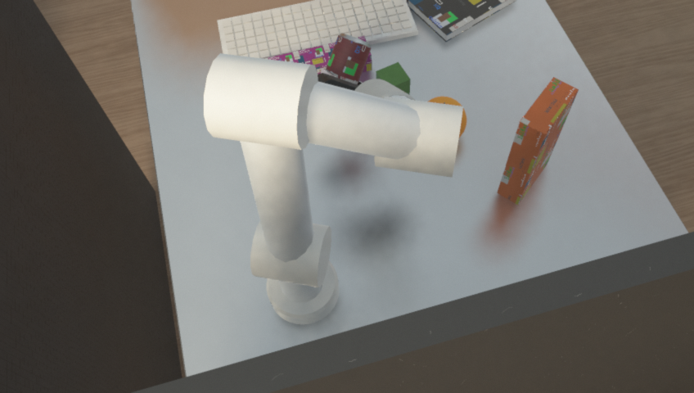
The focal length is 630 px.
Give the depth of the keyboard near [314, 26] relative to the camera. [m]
It's 1.163 meters away.
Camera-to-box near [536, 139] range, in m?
I'd estimate 0.830 meters.
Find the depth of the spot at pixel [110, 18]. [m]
Approximately 2.553 meters.
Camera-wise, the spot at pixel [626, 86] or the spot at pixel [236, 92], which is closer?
The spot at pixel [236, 92] is closer.
